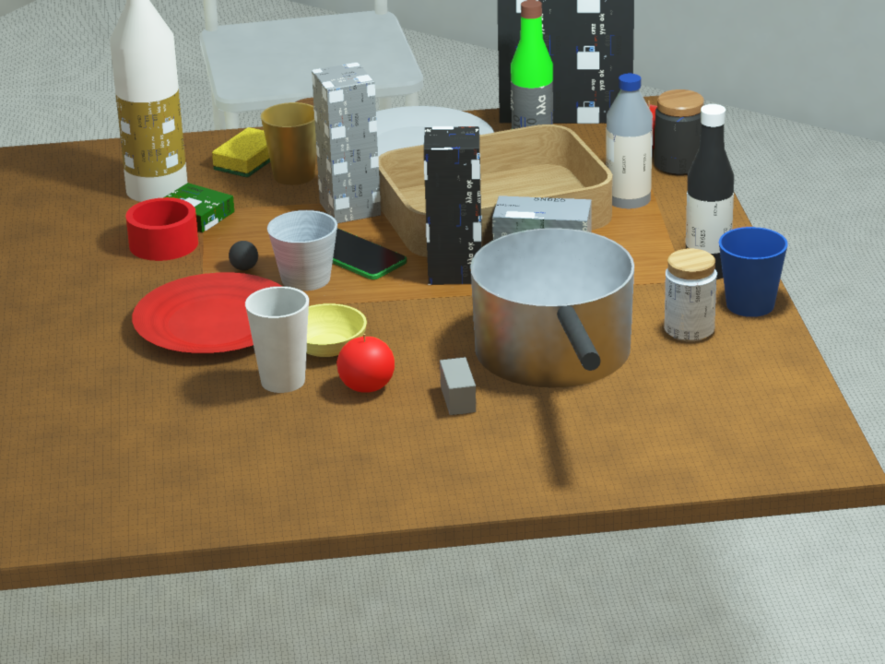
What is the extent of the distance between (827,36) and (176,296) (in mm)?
2863

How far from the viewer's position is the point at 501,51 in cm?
333.2

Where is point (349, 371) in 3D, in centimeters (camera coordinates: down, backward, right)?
(4.7, -269.9, -11.1)

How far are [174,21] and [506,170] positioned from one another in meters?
3.18

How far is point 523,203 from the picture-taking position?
298.6 cm

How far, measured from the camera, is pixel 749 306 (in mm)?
2856

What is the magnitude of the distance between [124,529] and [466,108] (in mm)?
3316

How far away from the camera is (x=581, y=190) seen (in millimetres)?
3047

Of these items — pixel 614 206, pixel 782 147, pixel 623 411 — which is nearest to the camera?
pixel 623 411

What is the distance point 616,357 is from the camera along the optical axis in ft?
9.02

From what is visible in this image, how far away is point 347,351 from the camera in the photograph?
2.71 meters

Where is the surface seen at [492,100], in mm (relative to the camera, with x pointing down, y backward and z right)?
(-586, -5727, 128)

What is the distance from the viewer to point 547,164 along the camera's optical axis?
3256 mm

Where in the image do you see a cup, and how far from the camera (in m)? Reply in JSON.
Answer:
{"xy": [279, 336], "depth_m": 2.689}

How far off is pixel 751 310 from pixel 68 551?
0.93 m

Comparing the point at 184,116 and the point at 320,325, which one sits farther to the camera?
the point at 184,116

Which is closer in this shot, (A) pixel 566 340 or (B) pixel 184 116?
(A) pixel 566 340

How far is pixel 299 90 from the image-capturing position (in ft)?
15.37
